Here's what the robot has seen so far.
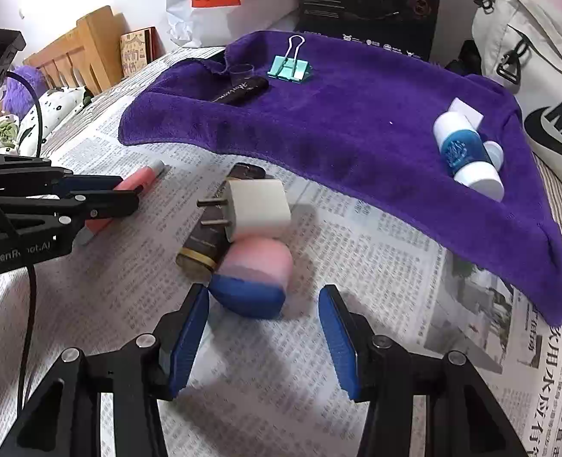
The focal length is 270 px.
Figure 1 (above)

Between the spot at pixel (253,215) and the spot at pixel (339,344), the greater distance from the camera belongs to the spot at pixel (253,215).
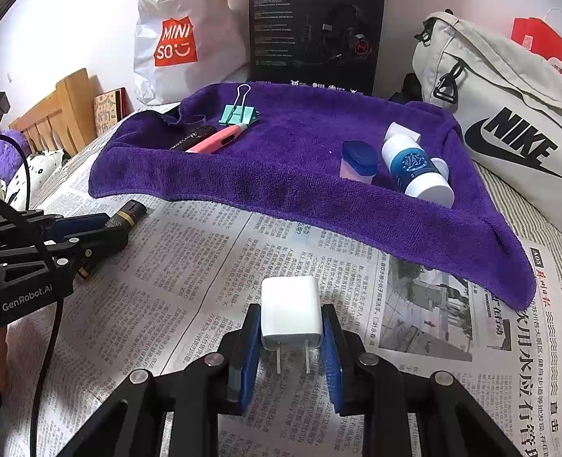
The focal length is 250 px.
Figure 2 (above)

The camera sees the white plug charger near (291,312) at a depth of 101 millimeters.
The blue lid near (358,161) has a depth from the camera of 159 millimeters.
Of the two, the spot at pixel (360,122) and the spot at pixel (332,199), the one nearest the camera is the spot at pixel (332,199).
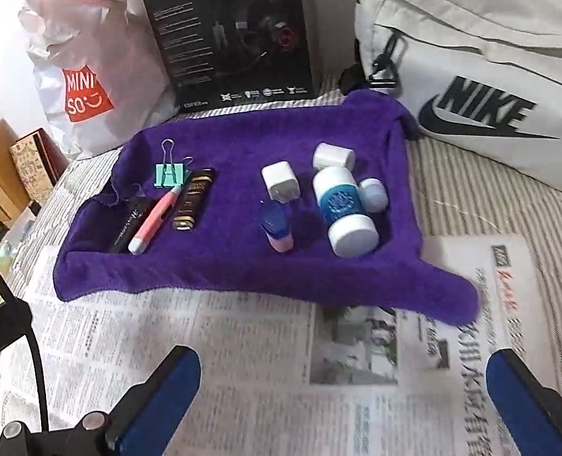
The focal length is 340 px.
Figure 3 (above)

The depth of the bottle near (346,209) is 250 millimeters.
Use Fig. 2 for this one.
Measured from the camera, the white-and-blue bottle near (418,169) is 155 millimeters away.
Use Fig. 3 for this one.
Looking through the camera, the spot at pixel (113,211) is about 354 millimeters away.
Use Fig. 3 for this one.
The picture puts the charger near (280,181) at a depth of 301 millimeters.
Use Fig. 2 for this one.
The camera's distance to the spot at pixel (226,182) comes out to 169 millimeters.
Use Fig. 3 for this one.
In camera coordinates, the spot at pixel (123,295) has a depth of 299 millimeters.
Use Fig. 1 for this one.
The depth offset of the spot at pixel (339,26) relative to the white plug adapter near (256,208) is 180 millimeters.
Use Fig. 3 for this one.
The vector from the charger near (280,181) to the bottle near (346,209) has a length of 76 millimeters.
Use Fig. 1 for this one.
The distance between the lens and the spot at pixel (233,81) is 243 millimeters.
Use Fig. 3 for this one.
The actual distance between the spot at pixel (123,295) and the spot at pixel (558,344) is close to 379 millimeters.
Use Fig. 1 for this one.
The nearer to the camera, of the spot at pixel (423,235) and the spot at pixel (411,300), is the spot at pixel (411,300).
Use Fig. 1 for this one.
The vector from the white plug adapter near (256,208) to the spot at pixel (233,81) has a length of 190 millimeters.
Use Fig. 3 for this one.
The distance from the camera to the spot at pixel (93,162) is 488 millimeters.
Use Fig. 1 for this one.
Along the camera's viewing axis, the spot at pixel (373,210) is 157 millimeters out.
